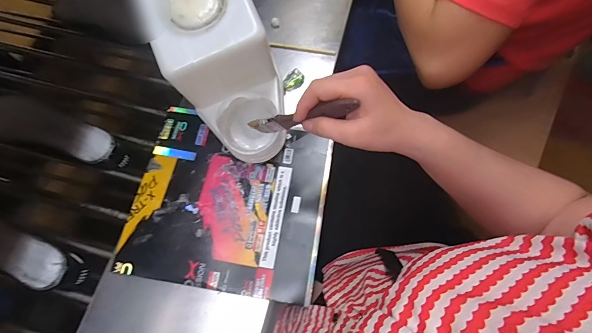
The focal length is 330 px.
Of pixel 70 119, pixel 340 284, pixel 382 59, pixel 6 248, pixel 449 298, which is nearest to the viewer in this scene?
pixel 449 298

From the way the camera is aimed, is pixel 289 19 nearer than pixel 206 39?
No

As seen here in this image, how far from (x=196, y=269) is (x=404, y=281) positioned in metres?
0.30

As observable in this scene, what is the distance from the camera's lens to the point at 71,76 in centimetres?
113.5

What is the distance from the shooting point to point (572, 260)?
0.24 meters

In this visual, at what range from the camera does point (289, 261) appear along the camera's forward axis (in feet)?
1.53

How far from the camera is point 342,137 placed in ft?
1.06

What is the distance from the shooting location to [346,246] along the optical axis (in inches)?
26.92

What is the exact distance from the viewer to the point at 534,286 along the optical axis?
0.712 ft

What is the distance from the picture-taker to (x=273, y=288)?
456 mm

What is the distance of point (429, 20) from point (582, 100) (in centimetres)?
152.3

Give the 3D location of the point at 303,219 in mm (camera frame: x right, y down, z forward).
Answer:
(10, 78, 486)

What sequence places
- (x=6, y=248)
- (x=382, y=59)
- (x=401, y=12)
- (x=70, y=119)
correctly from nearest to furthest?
(x=401, y=12) < (x=6, y=248) < (x=70, y=119) < (x=382, y=59)

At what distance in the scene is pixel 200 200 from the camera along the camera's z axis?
498 millimetres

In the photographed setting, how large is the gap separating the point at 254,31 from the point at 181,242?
0.30 metres

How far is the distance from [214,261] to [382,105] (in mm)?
315

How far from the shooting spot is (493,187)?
1.122ft

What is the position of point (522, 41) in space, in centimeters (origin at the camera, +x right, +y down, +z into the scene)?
(33.7, -18.6, 48.9)

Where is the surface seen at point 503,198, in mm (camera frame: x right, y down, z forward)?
(216, 33, 342)

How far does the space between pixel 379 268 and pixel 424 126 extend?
197mm

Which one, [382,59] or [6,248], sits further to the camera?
[382,59]

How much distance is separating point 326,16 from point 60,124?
1.664ft

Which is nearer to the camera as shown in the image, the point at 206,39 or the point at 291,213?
the point at 206,39
